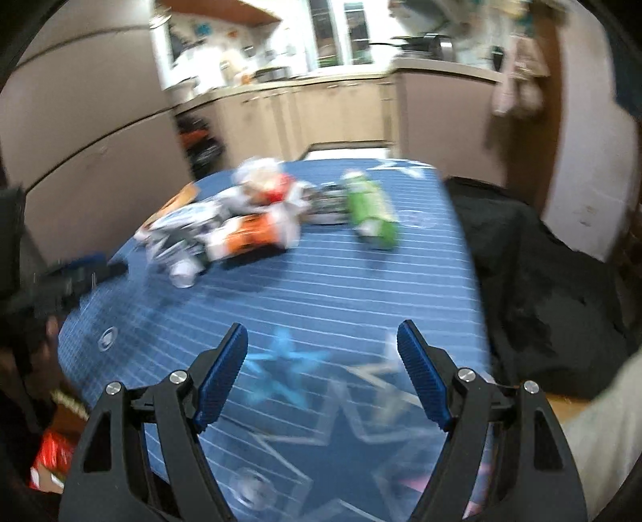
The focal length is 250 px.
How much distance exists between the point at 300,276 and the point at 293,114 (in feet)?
6.902

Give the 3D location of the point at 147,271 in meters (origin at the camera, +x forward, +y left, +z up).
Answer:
(0.302, 0.266, -0.009)

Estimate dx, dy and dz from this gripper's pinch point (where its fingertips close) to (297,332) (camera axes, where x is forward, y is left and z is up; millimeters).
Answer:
(70, 22, -19)

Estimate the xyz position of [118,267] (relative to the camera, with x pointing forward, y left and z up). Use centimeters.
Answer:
(15.9, 17.8, -0.2)

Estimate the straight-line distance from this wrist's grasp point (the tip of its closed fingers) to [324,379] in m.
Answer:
0.058

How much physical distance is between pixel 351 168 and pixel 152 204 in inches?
23.08

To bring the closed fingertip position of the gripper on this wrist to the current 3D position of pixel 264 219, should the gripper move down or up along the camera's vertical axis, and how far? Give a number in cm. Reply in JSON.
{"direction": "up", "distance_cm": 8.6}

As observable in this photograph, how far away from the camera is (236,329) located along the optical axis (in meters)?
0.106

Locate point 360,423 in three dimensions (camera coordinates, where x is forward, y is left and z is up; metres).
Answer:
(0.137, -0.025, -0.104)

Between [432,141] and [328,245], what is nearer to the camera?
[328,245]

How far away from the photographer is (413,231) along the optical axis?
0.279 m

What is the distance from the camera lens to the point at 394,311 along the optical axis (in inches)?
7.91

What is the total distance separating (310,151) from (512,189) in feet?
6.746

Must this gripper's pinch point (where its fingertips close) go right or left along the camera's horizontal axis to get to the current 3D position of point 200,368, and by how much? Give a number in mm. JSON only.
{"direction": "left", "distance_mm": 47}

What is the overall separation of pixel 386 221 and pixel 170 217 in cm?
26.5

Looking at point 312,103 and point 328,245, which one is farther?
point 312,103

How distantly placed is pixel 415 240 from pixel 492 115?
3.120 feet

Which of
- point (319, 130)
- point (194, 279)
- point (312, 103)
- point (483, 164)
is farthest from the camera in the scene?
point (319, 130)

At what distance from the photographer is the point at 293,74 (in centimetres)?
216.5

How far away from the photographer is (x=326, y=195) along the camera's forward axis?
13.21 inches

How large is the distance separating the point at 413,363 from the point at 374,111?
2523mm

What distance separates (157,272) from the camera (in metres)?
0.296

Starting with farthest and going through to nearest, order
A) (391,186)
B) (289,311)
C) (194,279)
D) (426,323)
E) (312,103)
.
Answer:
(312,103) → (391,186) → (194,279) → (289,311) → (426,323)

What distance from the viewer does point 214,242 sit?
0.247 meters

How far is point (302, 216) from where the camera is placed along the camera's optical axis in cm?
31.5

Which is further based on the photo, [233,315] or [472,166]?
[472,166]

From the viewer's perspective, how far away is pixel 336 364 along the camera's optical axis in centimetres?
17.3
